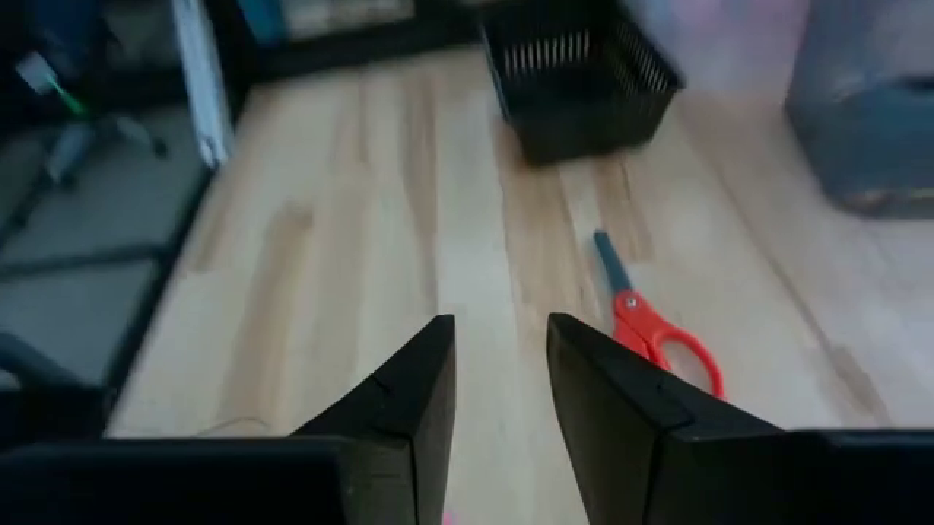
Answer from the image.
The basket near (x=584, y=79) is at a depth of 0.40 meters.
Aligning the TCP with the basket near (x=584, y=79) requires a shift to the right.
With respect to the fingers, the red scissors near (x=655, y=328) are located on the right.
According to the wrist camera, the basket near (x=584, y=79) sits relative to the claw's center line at 0.06 meters up.
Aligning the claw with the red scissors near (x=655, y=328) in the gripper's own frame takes 0.09 meters right and 0.06 meters down.
